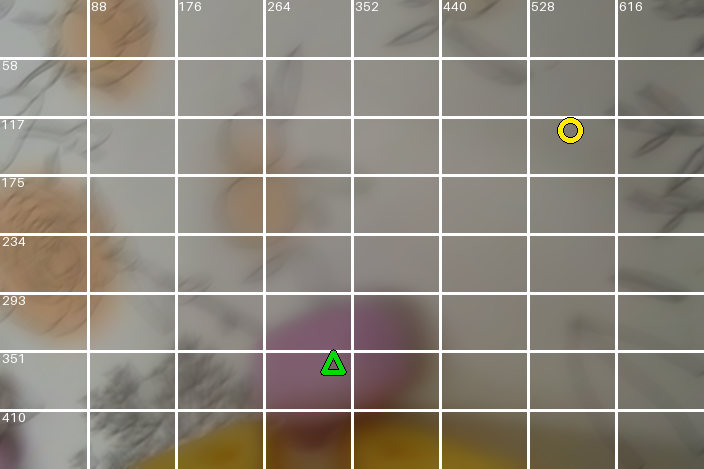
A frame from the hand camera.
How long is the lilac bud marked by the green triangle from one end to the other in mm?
23 millimeters
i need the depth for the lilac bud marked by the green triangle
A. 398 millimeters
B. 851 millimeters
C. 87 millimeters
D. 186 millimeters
C
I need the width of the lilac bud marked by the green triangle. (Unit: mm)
15 millimeters
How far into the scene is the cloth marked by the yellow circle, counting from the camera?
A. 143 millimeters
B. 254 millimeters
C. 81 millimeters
C
